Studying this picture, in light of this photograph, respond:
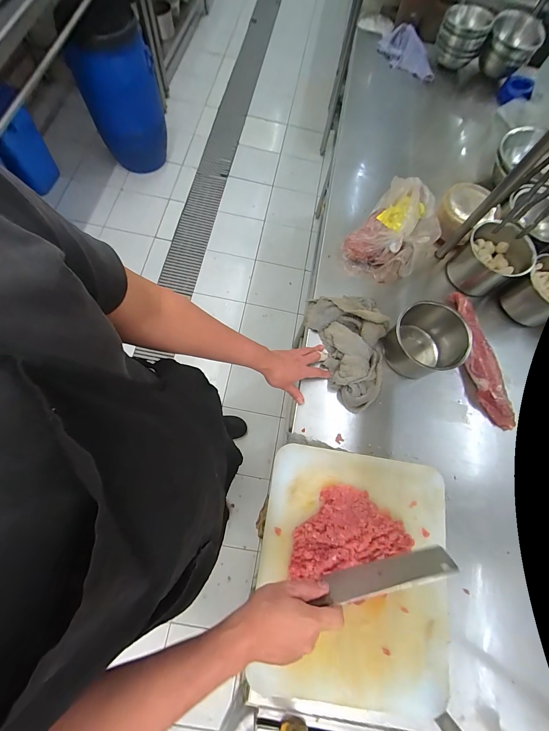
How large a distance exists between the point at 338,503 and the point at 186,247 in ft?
5.47

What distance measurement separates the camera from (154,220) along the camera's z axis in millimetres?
1819

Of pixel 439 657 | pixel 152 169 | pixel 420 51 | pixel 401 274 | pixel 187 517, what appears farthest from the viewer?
pixel 152 169

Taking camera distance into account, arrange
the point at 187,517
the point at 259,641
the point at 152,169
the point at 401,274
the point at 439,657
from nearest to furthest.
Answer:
the point at 187,517 → the point at 259,641 → the point at 439,657 → the point at 401,274 → the point at 152,169

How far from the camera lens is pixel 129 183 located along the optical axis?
5.840ft

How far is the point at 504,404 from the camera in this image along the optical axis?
2.125ft

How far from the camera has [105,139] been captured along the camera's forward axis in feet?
5.39

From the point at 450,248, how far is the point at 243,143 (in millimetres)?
1815

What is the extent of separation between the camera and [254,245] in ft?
5.86

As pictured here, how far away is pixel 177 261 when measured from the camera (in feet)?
5.81

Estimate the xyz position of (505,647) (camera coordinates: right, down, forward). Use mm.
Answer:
(413, 506, 523)

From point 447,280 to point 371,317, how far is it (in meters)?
0.33

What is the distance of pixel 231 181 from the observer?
191.0cm

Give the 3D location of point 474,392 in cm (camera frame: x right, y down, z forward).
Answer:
(48.4, 6.4, 70.6)

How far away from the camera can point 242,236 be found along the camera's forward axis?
5.871ft

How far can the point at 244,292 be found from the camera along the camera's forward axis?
168.8 centimetres

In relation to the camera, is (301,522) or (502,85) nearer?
(301,522)

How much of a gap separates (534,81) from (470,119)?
0.758 ft

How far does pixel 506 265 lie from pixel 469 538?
0.67 meters

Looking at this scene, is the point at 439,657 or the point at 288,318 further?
the point at 288,318

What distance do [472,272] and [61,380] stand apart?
0.89 m

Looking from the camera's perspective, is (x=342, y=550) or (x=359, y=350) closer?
(x=342, y=550)

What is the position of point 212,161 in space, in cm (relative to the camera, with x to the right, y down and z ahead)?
(-40.8, -134.8, 192.9)
